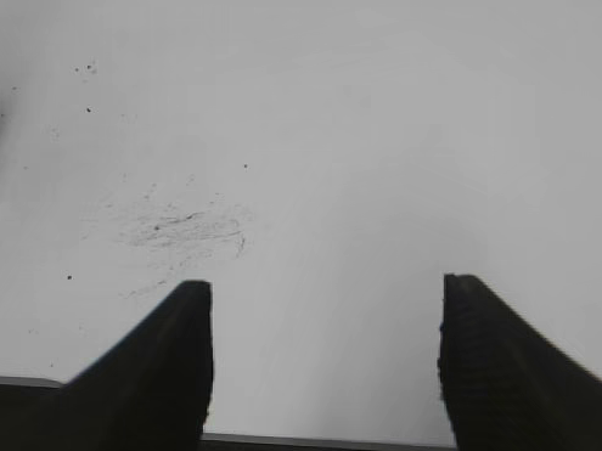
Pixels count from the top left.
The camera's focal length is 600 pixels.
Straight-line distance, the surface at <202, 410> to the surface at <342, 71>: 42.1 cm.
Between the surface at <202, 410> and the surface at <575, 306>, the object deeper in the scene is the surface at <575, 306>.
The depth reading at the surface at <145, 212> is 42.7 cm.
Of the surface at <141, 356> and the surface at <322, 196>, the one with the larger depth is the surface at <322, 196>.
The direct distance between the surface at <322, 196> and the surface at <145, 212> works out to 12.5 cm.
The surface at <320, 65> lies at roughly 50.2 cm from the camera.
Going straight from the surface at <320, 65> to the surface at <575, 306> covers 27.7 cm.
